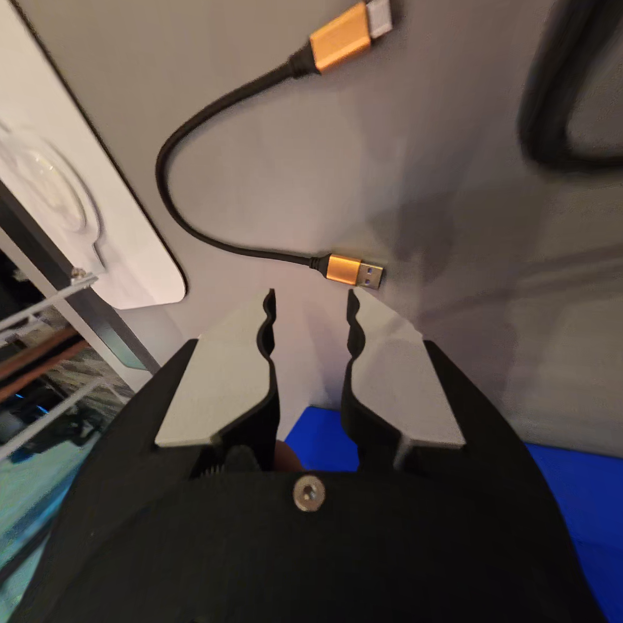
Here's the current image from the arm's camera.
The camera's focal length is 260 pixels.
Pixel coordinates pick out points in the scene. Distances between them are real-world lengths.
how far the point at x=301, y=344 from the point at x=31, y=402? 613.8 centimetres
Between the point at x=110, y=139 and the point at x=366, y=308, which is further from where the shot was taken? the point at x=110, y=139
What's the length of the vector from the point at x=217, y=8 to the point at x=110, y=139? 11.2 centimetres
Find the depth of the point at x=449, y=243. 12.0 centimetres
